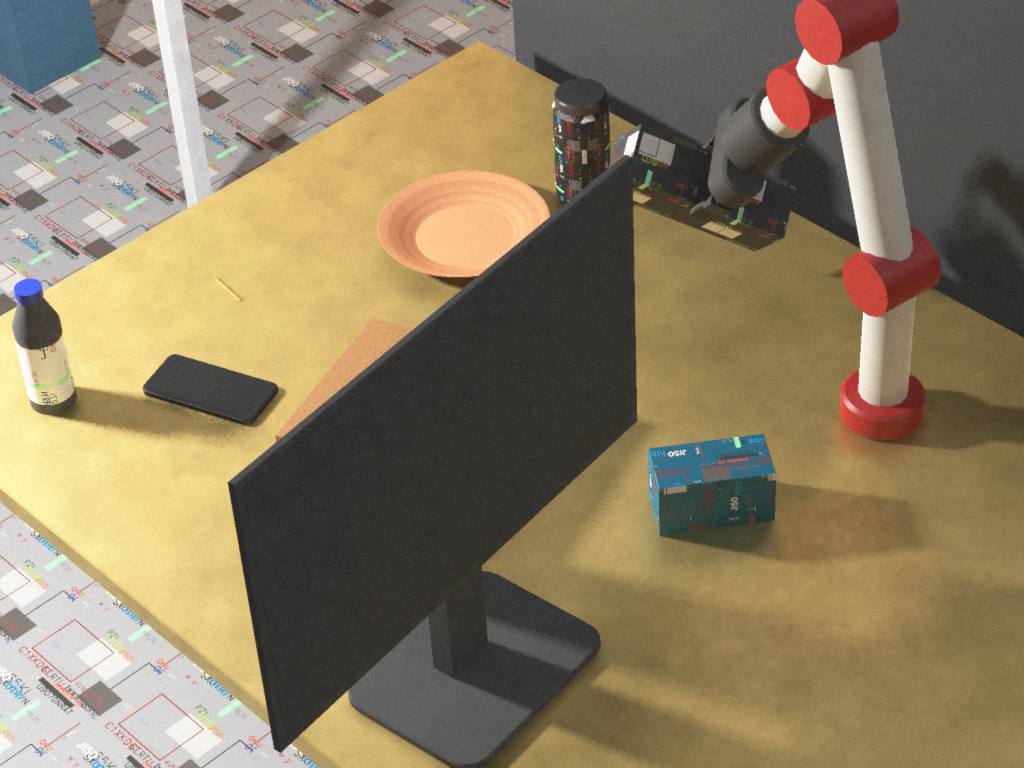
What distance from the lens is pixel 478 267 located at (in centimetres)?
287.8

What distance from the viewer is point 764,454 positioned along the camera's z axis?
2.528m

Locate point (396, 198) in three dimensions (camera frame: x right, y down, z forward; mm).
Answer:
(-140, -225, 2961)

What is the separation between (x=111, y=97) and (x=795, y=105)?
2499 mm

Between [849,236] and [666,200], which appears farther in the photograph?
[849,236]

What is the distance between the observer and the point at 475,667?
7.892 feet

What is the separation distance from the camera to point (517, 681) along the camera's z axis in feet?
7.839

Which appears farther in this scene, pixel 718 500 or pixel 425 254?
pixel 425 254

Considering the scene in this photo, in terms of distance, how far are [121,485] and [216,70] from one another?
2308 mm

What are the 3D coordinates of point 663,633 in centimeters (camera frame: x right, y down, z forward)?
(15.1, 24.9, 244.1)

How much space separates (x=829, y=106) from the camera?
252.9 cm

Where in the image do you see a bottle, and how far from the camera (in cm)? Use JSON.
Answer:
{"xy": [42, 350], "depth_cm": 266.8}

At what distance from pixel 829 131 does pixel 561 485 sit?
2.459 ft

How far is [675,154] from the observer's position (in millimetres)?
2729

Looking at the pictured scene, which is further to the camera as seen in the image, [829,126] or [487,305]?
[829,126]

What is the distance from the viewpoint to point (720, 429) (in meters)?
2.660

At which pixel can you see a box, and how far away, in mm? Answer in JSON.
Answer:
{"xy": [685, 186], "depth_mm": 2726}

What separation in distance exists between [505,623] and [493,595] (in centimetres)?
4.1

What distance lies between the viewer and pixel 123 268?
2.921 meters
